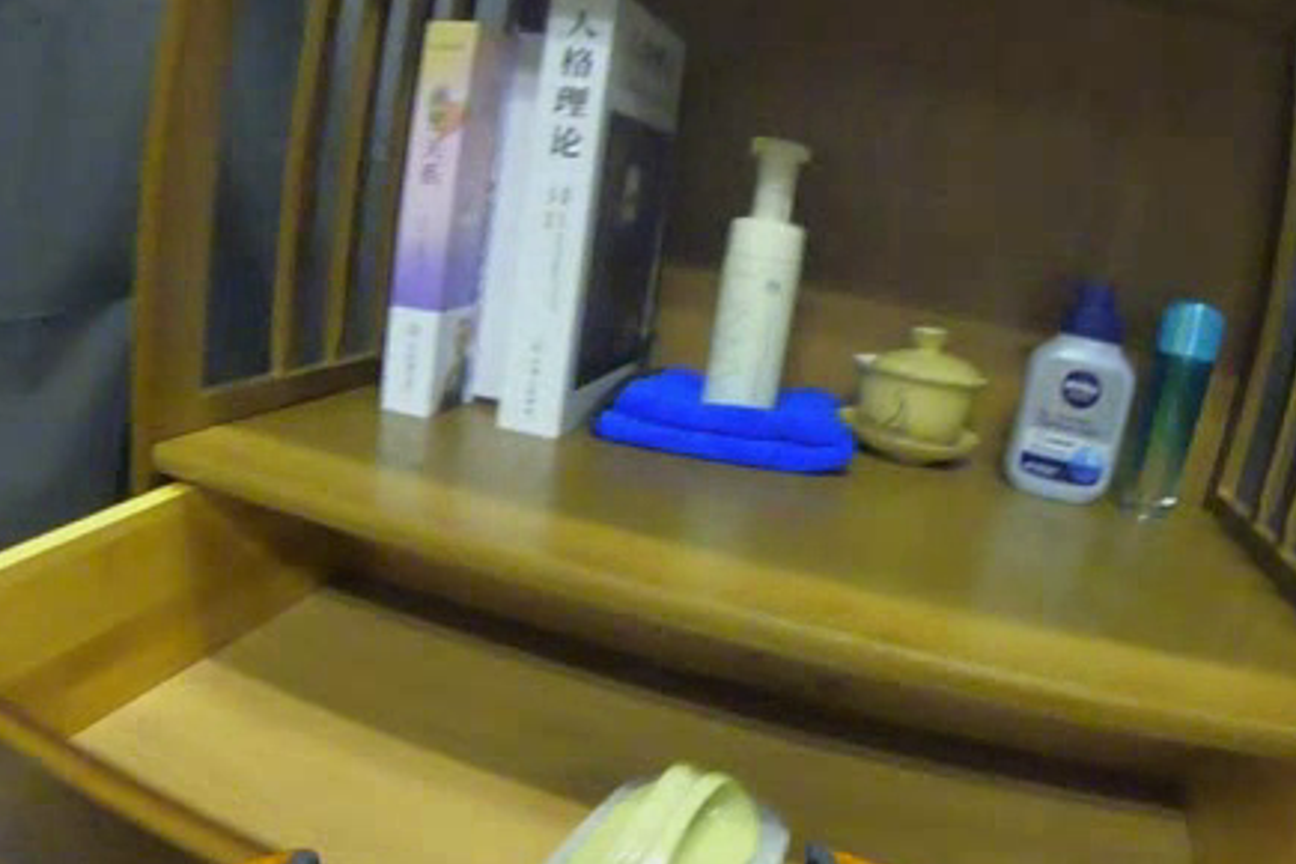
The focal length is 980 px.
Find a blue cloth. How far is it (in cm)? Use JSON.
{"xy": [785, 436], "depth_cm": 49.8}
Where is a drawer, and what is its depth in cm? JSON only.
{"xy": [162, 704], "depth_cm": 40.5}
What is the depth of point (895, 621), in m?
0.330
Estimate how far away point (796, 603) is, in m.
0.338
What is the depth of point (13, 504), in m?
0.844
